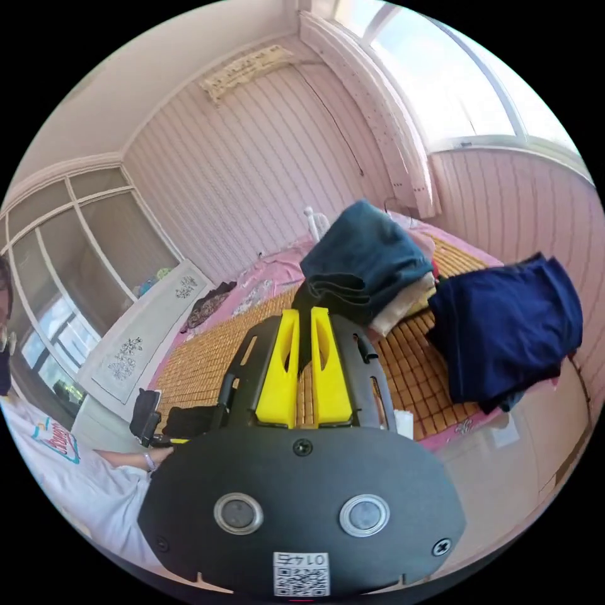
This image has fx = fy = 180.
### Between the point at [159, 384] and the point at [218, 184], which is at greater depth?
The point at [218, 184]

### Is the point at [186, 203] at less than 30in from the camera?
No

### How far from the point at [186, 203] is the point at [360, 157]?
Around 77.6in

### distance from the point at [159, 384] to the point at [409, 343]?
Around 56.2in

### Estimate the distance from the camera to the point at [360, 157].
Around 54.4in

